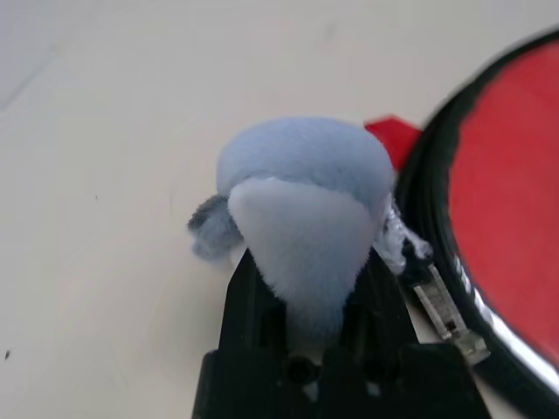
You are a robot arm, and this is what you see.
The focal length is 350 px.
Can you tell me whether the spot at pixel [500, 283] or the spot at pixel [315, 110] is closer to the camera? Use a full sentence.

Comparing the spot at pixel [500, 283] and the spot at pixel [315, 110], the smaller distance from the camera belongs to the spot at pixel [500, 283].

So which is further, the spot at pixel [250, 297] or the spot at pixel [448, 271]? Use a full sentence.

Between the spot at pixel [250, 297] and the spot at pixel [448, 271], the more distant from the lens is the spot at pixel [448, 271].

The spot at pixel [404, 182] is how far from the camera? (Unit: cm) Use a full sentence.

The spot at pixel [404, 182] sits 15.1 cm from the camera.

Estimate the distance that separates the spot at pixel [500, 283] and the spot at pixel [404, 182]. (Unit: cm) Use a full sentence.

The spot at pixel [500, 283] and the spot at pixel [404, 182] sit about 5.4 cm from each other.

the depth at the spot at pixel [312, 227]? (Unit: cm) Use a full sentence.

The camera depth at the spot at pixel [312, 227] is 8.5 cm.

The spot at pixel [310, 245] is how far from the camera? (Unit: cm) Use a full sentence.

Measured from the camera, the spot at pixel [310, 245] is 8.4 cm away.

